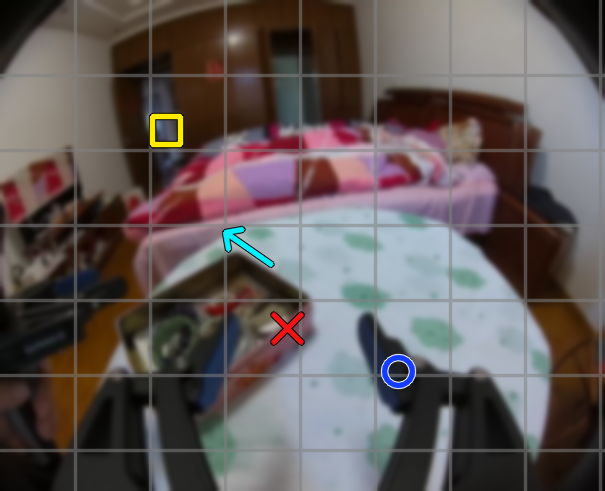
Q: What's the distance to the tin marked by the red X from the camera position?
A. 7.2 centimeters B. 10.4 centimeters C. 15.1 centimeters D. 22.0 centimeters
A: D
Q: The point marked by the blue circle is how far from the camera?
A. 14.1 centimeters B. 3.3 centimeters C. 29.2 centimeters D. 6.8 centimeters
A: D
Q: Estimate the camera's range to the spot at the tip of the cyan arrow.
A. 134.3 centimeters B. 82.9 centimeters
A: B
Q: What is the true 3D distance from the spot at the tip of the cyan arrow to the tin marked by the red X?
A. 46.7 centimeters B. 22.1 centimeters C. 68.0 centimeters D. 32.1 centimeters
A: C
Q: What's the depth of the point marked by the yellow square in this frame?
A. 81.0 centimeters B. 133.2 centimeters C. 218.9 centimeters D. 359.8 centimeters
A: D
